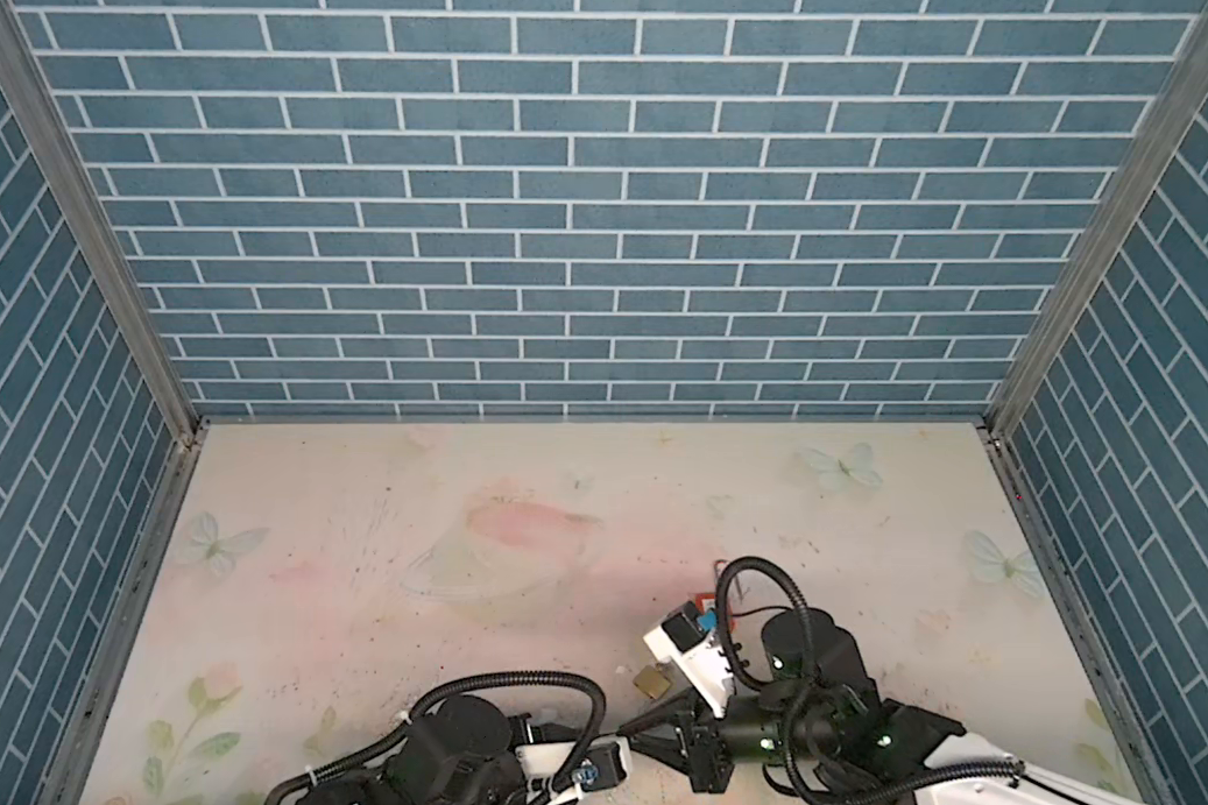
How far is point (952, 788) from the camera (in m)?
0.569
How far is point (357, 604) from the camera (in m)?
1.033
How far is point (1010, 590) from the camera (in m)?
1.067
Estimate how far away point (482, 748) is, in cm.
60.4
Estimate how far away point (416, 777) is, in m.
0.600
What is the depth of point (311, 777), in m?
0.633
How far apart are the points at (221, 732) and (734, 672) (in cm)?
56.6
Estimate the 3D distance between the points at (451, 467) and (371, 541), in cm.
15.8
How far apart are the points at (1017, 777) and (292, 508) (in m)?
0.891
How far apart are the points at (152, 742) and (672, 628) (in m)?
0.603
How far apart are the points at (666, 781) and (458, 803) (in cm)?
34.3
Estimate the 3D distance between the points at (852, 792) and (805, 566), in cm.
48.0
